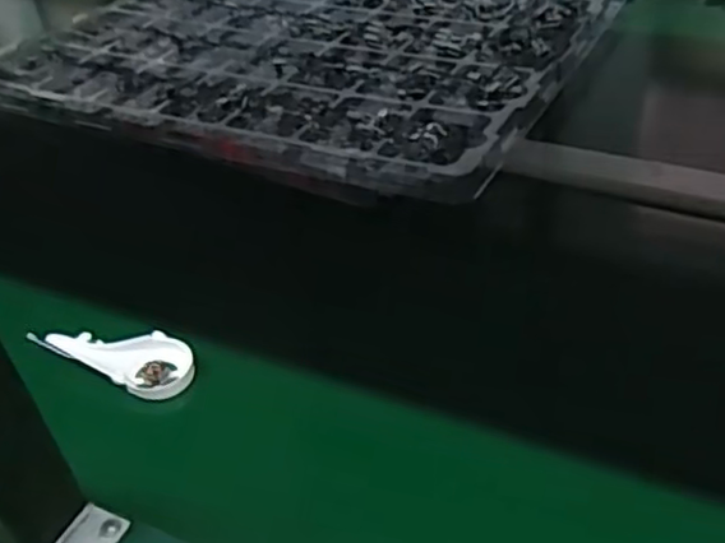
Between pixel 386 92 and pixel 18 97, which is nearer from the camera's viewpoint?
pixel 386 92

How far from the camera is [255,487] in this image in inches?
23.32

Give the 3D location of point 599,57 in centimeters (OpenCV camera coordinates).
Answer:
(25.0, -22.4, 86.5)

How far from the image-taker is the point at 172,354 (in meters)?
0.54

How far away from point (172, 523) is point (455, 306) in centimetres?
29.6

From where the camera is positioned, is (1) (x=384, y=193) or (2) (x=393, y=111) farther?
(2) (x=393, y=111)

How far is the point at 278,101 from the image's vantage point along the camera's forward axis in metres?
0.76

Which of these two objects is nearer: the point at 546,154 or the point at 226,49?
the point at 546,154

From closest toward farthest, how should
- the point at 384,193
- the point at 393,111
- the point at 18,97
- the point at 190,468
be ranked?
the point at 190,468 → the point at 384,193 → the point at 393,111 → the point at 18,97

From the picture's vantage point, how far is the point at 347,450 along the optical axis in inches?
25.31

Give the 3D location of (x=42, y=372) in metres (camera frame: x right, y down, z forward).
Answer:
(-0.209, 0.068, 0.551)

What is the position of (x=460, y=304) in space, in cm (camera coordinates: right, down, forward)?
(8.6, 2.9, 71.7)

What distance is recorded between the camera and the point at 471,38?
0.84 metres

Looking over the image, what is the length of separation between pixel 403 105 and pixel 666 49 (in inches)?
18.73

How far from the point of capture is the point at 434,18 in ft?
2.94

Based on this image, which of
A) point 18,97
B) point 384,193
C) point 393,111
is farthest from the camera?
point 18,97

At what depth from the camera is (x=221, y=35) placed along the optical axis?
3.031 feet

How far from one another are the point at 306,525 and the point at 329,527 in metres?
0.02

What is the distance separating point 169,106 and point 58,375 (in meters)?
0.31

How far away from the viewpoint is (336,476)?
641 millimetres

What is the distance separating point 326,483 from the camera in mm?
633

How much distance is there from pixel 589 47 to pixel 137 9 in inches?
20.97

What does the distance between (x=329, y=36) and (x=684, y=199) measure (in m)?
0.42
